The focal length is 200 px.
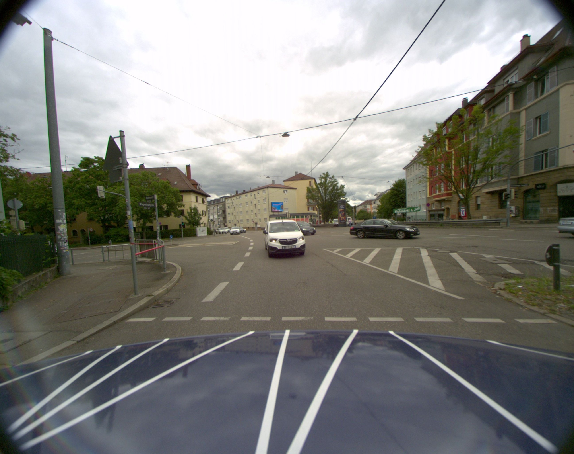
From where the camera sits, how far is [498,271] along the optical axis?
6137 mm

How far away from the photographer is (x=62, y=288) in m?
6.35

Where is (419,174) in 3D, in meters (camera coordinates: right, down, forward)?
(30.19, -12.63, 46.38)

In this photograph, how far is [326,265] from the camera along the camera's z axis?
26.8 ft

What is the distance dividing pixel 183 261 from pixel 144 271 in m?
2.58

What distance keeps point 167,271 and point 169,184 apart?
31903 mm

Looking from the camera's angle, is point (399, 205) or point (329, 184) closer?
point (329, 184)

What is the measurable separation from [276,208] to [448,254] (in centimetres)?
5222

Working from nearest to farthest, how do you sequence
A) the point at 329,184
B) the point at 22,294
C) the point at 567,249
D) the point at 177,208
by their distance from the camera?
1. the point at 22,294
2. the point at 567,249
3. the point at 177,208
4. the point at 329,184

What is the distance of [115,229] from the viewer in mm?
32518

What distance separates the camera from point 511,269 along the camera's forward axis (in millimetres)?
6219

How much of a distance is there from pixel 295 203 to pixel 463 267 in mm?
58972

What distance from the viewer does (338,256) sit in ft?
31.8

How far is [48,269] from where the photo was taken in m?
7.37

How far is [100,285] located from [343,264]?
27.2 feet

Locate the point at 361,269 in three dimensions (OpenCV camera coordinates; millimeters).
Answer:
(2553, 1412, 7061)

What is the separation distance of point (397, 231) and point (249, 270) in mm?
10802

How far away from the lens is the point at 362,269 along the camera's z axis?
701 cm

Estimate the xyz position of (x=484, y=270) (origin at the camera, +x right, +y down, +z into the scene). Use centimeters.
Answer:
(611, 128, 627)

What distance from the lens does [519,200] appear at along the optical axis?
2059cm

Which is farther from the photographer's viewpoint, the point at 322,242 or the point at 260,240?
the point at 260,240

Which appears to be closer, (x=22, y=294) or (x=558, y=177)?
(x=22, y=294)

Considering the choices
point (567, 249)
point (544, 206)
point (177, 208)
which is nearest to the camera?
point (567, 249)
